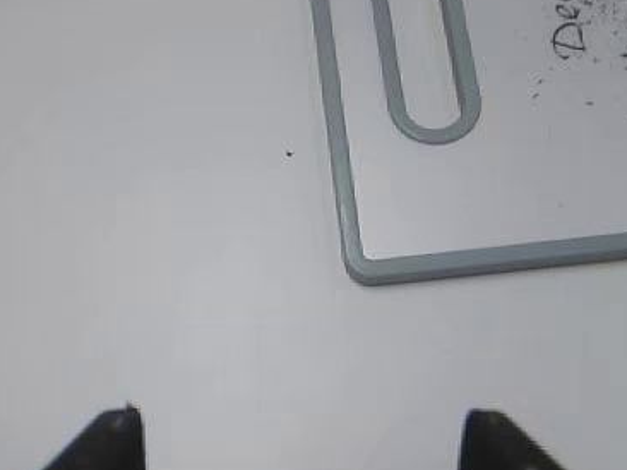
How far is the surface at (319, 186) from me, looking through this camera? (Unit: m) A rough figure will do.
The surface at (319, 186) has a depth from the camera of 0.37 metres.
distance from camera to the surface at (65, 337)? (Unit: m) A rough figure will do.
Looking through the camera, the surface at (65, 337) is about 0.34 metres away.
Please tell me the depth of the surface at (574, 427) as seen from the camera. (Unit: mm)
From the lens, the surface at (574, 427) is about 327 millimetres away.
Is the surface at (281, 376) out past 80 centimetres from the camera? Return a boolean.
False
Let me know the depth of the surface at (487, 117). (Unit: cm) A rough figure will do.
Along the camera's viewing axis, the surface at (487, 117) is 37 centimetres out.
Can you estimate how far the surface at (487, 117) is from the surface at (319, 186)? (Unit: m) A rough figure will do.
The vector from the surface at (319, 186) to the surface at (487, 117) has a length of 0.08 metres.
